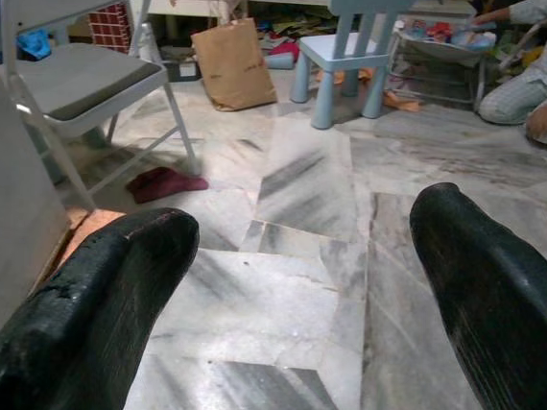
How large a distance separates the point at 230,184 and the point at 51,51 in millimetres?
646

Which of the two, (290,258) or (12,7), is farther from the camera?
(290,258)

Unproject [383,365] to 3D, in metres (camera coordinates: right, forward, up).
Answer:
(0.239, 0.857, -0.349)

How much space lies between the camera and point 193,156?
4.171 feet

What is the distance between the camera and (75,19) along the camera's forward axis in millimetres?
851

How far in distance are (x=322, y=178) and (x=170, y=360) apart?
0.744m

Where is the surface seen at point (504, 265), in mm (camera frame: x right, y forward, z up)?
(40, 68, -10)

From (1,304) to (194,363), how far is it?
0.393 meters

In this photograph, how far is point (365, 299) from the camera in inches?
38.26

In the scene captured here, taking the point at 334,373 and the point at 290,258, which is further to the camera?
the point at 290,258

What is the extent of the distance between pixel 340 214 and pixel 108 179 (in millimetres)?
661

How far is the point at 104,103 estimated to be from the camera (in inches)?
35.76

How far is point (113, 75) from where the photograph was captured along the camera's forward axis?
100.0cm

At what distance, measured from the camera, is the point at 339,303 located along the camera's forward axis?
96.0cm

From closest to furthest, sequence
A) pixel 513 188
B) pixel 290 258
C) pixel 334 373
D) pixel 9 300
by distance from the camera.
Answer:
1. pixel 9 300
2. pixel 334 373
3. pixel 290 258
4. pixel 513 188

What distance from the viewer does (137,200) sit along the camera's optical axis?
1200 mm

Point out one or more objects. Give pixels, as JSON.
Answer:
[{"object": "dark red cloth", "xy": [164, 182]}]

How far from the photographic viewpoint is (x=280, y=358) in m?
0.858
